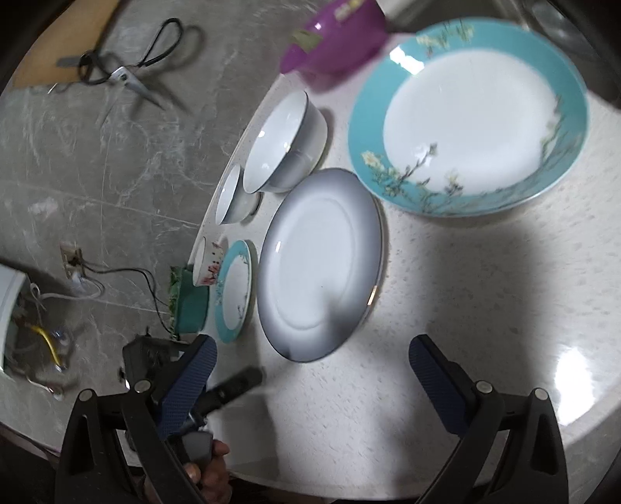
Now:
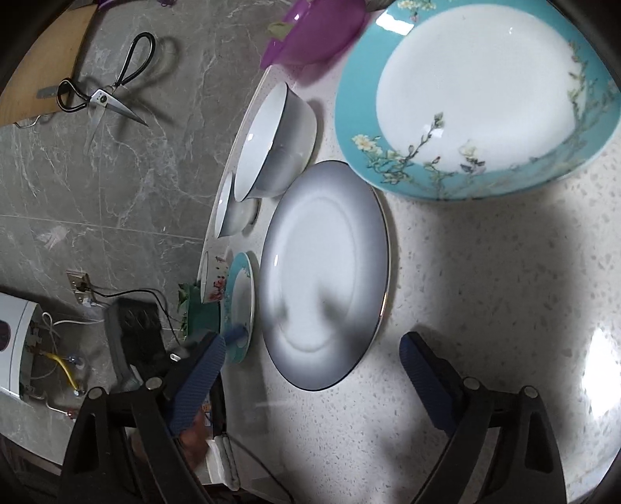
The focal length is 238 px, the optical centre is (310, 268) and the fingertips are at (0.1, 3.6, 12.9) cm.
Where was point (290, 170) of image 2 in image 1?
[299, 171]
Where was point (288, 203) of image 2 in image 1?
[294, 200]
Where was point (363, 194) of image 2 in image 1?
[364, 200]
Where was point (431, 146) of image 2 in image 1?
[424, 169]
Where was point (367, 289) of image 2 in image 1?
[361, 277]
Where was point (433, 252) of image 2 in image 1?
[416, 251]
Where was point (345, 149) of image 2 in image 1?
[355, 162]
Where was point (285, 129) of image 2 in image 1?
[302, 135]
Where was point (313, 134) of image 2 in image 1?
[323, 141]
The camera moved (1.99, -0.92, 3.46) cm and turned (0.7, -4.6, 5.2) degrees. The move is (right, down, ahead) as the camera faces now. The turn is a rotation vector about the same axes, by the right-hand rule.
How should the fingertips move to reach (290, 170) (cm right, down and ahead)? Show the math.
In image 1: (299, 171)
Lens distortion: small
Corrected for the turn = (299, 171) rotated by (-0.7, 4.6, -5.2) degrees = (310, 175)
Disparity in x = 310 − 290 = 20 px
Pixels from centre = 310 − 310 = 0 px
Depth = (focal length × move right − pixels from centre × move ahead) ÷ disparity = (238 × 1.99 − 0 × 3.46) ÷ 20 = (473.62 − 0) ÷ 20 = 473.62 ÷ 20 = 23.7 cm
Right of the camera ≈ -2.2 cm
Down from the camera ≈ -10.5 cm
From the fingertips = (right, down, depth) − fingertips = (-2.2, -10.5, 23.7) − (0.1, 3.6, 12.9) = (-2.3, -14.1, 10.8) cm
Would the fingertips close on that exact spot? no
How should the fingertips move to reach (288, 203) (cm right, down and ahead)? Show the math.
In image 1: (294, 200)
Lens distortion: small
Corrected for the turn = (294, 200) rotated by (-0.7, 4.6, -5.2) degrees = (307, 204)
Disparity in x = 307 − 288 = 19 px
Pixels from centre = 307 − 310 = -3 px
Depth = (focal length × move right − pixels from centre × move ahead) ÷ disparity = (238 × 1.99 − (-3) × 3.46) ÷ 19 = (473.62 − (-10.38)) ÷ 19 = 484 ÷ 19 = 25.5 cm
Right of the camera ≈ -2.5 cm
Down from the camera ≈ -7.2 cm
From the fingertips = (right, down, depth) − fingertips = (-2.5, -7.2, 25.5) − (0.1, 3.6, 12.9) = (-2.6, -10.8, 12.6) cm
Would the fingertips close on that exact spot? no
